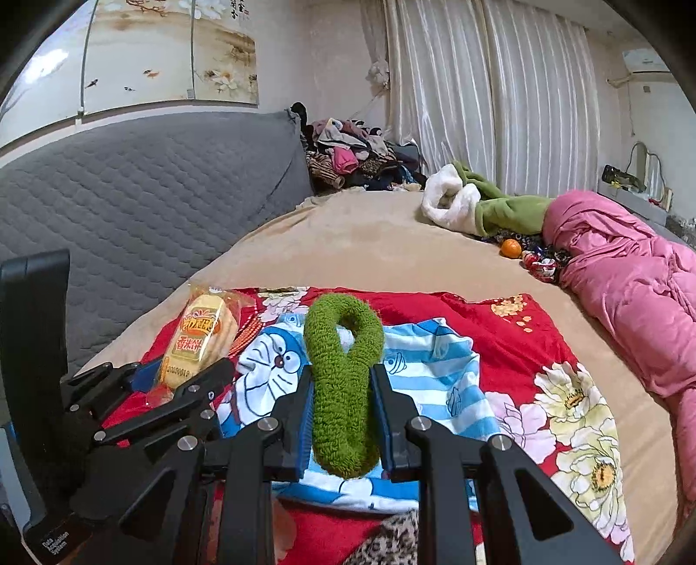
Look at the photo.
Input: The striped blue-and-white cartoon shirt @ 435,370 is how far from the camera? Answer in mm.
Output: Maybe 355 mm.
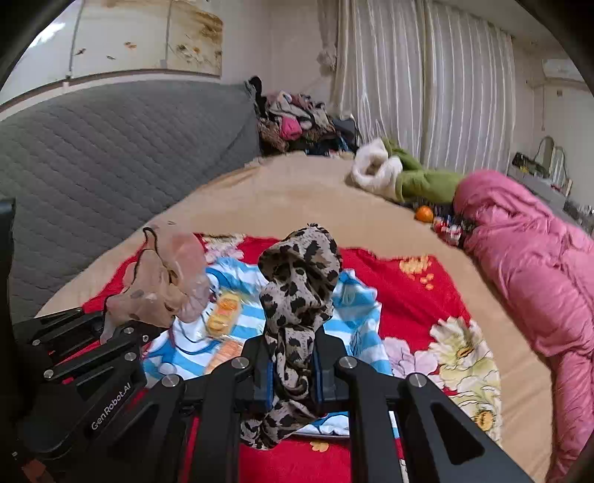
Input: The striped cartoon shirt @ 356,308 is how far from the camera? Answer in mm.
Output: Maybe 342 mm.
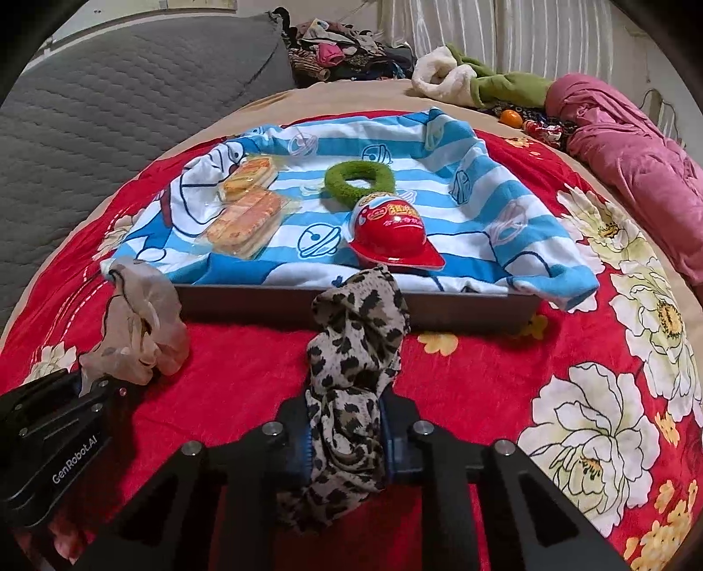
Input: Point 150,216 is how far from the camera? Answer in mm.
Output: Maybe 189 mm.
